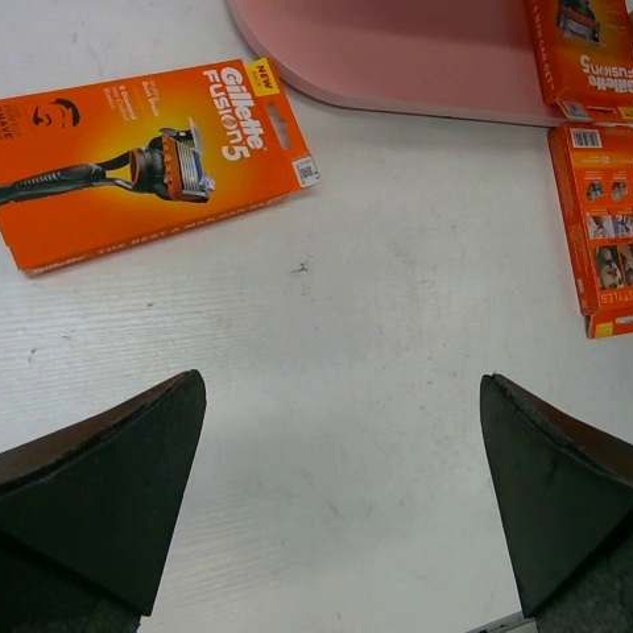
After a 0.4 metres push forward along its pointing axis, is the end effector still shy of the orange pack near 95,170? (Y/N) -> N
gripper has to go left to reach the orange pack near 95,170? (Y/N) -> Y
